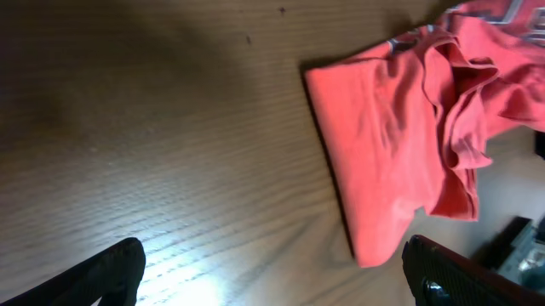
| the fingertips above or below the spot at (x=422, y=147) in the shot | Below |
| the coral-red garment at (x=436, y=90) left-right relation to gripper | Right |
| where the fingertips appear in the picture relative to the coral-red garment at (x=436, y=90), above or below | Below |
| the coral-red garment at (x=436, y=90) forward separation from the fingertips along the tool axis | 0.205 m |
